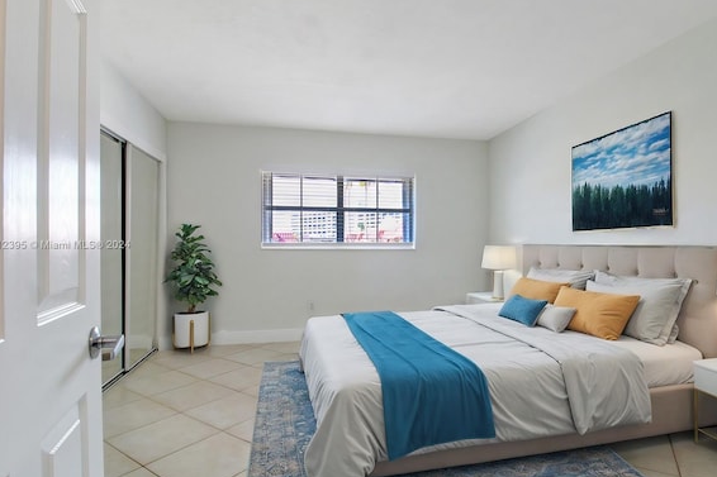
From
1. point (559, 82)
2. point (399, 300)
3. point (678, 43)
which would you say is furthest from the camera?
point (399, 300)

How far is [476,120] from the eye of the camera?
14.6 feet

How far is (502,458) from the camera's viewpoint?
2.04 meters

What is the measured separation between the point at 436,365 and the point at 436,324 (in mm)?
1014

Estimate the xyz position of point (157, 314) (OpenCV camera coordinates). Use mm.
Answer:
(-2231, 850, 4311)

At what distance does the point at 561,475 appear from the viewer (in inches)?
76.2

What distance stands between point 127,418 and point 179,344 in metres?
1.60

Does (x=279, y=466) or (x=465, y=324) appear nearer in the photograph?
(x=279, y=466)

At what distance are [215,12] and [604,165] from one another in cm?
322

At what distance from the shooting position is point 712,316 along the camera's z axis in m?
2.34

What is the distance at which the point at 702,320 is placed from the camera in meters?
2.38

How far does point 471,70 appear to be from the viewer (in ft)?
10.4

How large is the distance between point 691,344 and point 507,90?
8.33 feet

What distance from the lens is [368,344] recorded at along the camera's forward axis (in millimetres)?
2479

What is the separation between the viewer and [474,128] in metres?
4.75

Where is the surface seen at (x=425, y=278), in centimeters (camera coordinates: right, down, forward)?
(91, 55, 513)

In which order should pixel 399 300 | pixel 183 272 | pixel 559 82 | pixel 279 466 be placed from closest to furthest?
pixel 279 466 → pixel 559 82 → pixel 183 272 → pixel 399 300

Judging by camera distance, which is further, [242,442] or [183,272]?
[183,272]

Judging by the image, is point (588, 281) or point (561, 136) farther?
point (561, 136)

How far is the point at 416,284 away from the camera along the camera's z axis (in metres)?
5.10

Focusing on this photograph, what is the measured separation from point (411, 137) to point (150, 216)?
3293 mm

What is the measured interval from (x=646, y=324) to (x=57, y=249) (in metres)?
3.09

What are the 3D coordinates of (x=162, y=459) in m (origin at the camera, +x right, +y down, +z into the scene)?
(-1.12, 1.27, 2.20)
